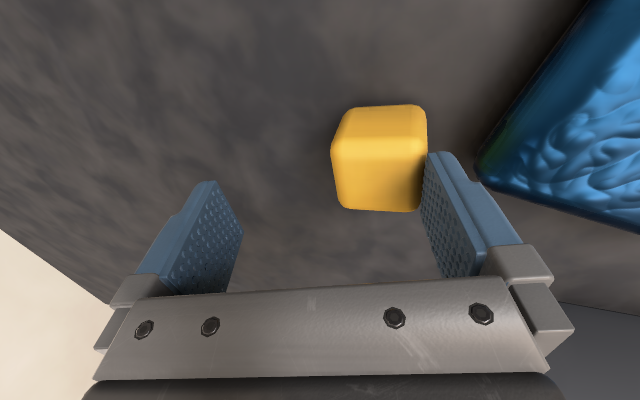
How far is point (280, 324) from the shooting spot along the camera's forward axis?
6.2 centimetres

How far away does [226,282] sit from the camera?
0.12 meters

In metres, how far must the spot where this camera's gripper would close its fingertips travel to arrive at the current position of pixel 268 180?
0.09

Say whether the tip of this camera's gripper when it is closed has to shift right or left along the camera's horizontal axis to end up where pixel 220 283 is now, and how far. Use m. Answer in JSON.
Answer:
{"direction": "left", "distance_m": 0.045}

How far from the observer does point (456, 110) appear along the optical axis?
0.457 ft

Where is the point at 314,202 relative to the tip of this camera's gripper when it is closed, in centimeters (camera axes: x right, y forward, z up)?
(-0.6, 8.5, -0.3)

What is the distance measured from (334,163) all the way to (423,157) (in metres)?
0.04

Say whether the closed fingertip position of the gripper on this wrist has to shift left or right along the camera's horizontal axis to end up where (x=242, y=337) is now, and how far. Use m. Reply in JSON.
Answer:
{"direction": "left", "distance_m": 0.019}

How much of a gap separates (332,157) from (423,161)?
0.04m

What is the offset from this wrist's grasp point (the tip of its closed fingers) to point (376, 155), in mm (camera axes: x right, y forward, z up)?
(24, -12, 19)

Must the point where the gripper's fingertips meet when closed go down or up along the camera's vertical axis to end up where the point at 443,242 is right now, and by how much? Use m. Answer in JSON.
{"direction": "down", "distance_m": 0.017}

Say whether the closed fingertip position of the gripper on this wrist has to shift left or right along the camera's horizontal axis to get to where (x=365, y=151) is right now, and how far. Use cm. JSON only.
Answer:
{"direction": "right", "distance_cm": 1.9}

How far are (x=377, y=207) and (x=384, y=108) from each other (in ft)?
0.17

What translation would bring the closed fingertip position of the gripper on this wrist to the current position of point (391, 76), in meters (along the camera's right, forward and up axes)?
(0.035, 0.005, 0.062)

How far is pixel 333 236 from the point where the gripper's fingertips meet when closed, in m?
0.12

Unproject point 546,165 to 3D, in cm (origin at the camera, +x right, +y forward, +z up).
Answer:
(9.9, 11.7, 1.5)

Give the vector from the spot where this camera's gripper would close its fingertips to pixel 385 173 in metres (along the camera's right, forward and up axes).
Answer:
(0.029, -0.008, 0.011)

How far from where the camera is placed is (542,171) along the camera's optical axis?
11.9 centimetres

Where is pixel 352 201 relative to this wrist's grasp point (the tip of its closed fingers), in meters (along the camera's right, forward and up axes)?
(0.016, 0.010, -0.002)

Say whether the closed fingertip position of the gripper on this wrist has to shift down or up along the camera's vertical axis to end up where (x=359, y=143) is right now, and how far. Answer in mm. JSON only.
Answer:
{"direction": "up", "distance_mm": 24}
